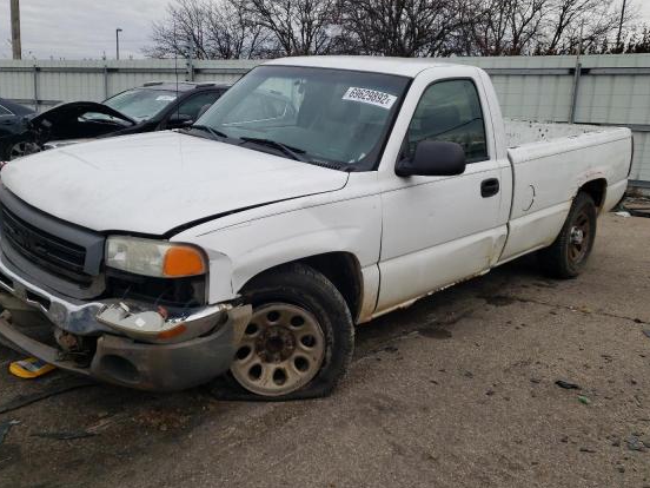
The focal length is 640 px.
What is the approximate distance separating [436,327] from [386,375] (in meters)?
0.99

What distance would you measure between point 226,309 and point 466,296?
3139 millimetres

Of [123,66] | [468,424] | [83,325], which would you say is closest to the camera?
[83,325]

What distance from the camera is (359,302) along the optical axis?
12.2 feet

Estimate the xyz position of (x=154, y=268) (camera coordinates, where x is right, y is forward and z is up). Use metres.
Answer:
(-0.73, 2.76, -0.10)

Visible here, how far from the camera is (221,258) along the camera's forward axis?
287 centimetres

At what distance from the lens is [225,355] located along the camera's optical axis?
9.72 feet

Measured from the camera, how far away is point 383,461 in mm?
3012

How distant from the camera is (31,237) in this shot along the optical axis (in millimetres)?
3196

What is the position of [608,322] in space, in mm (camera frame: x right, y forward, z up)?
(2241, 5090, -620)

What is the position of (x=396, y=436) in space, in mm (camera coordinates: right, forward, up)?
(358, 3231, -966)

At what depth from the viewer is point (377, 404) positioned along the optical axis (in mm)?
3542

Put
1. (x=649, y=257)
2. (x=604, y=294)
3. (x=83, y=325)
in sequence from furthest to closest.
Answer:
(x=649, y=257) > (x=604, y=294) > (x=83, y=325)

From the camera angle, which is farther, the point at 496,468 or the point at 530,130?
the point at 530,130

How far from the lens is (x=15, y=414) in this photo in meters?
3.31

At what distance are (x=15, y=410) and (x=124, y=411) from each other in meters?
0.56

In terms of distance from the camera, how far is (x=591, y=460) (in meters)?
3.13

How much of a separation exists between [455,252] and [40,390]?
2.67 m

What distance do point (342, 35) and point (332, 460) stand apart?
84.7ft

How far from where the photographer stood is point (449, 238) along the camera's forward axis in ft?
13.9

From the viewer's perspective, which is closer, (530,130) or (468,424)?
(468,424)

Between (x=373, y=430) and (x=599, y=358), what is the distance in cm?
195

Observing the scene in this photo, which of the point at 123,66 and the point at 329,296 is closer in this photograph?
the point at 329,296
